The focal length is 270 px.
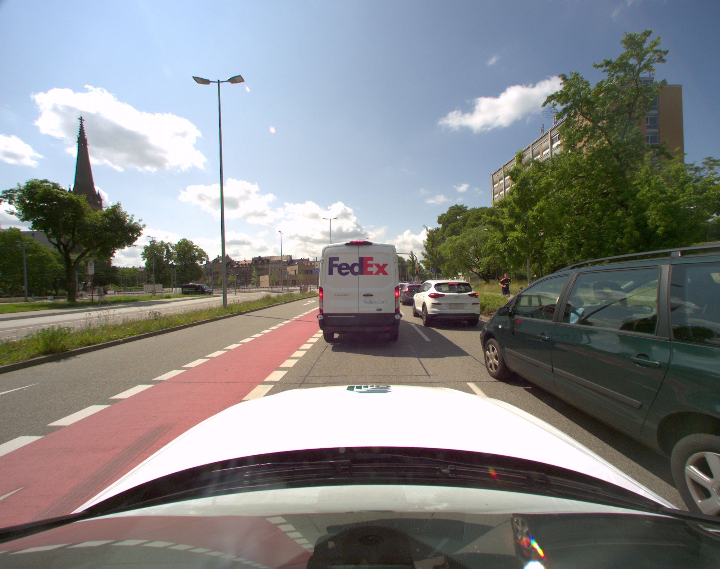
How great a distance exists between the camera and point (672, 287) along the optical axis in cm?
192

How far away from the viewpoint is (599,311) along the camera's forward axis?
278 cm

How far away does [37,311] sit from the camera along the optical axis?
708 inches

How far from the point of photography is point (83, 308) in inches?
787

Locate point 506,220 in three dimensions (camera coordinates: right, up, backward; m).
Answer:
(4.89, 2.13, -9.29)

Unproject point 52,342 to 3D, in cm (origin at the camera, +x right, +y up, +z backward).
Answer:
(-671, -127, -578)

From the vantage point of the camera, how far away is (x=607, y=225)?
16015mm

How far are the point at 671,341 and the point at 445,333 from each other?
21.0 feet

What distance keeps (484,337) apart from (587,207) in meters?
19.4

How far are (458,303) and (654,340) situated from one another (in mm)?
7105

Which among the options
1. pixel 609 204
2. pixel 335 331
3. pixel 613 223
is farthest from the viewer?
pixel 609 204

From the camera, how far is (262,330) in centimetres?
899

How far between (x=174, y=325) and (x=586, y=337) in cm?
1098

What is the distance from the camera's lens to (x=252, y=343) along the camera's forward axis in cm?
705

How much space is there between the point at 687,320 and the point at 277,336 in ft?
26.0

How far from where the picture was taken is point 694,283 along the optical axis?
6.09 ft

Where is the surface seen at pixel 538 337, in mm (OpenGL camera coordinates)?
(1981, -620, -3078)

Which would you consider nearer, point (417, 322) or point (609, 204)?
point (417, 322)

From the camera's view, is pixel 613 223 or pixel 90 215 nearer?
pixel 613 223

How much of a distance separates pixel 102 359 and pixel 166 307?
20.3m

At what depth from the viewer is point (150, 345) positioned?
22.4 feet

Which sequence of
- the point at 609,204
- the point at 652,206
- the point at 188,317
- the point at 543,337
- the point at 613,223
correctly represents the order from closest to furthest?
the point at 543,337 → the point at 188,317 → the point at 652,206 → the point at 613,223 → the point at 609,204

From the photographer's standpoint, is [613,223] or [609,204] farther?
[609,204]
